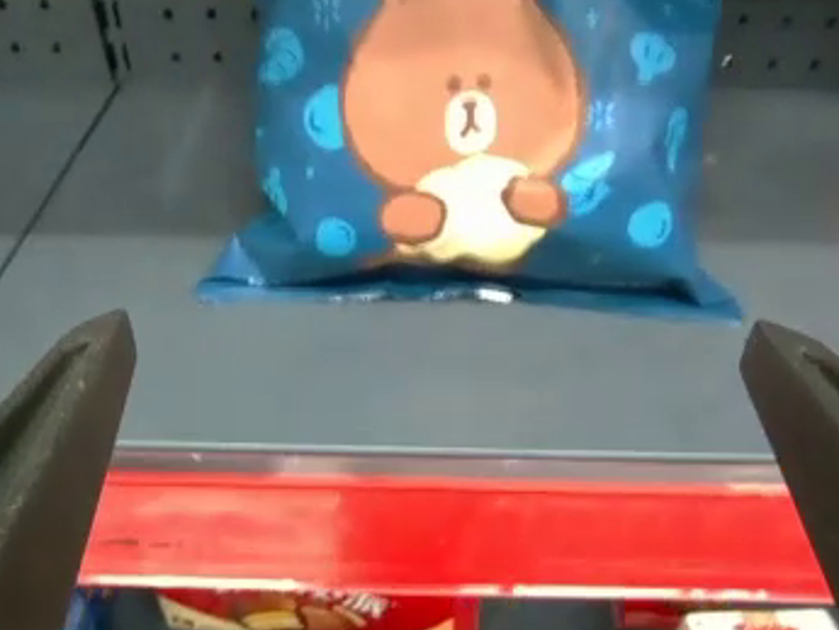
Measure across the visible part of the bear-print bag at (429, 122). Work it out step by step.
True size ≈ 16.7 cm
Opposite edges: (256, 122), (699, 122)
Size in pixels = 699 - 256 = 443 px
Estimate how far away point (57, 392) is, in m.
0.101
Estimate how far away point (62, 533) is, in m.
0.095
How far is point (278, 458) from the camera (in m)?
0.267
